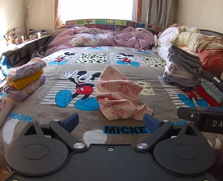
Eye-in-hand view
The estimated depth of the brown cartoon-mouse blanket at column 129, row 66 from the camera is 0.78 metres.
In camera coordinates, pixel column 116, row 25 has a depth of 1.57 metres.
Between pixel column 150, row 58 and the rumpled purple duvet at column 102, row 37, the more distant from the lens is the rumpled purple duvet at column 102, row 37.
